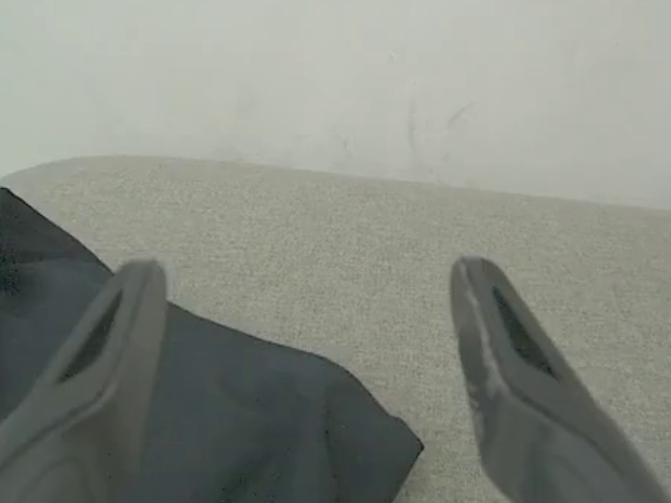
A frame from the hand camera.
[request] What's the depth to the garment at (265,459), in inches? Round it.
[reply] Somewhere near 9 in.
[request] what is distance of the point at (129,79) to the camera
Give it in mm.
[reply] Somewhere near 624 mm.
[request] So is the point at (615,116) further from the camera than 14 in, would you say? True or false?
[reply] true
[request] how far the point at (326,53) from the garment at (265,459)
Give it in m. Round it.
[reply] About 0.42 m.
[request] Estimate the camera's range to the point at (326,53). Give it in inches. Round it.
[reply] Estimated at 23 in.
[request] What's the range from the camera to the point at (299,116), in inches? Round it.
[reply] Depth: 25 in.
